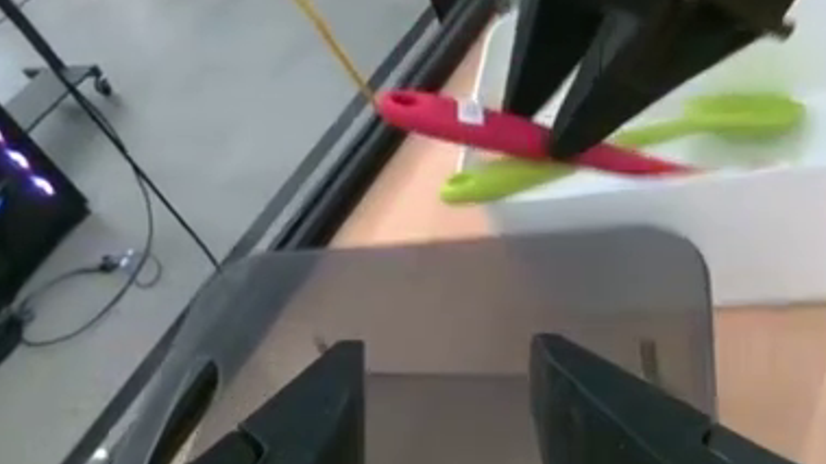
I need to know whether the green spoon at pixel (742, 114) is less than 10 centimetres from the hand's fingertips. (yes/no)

No

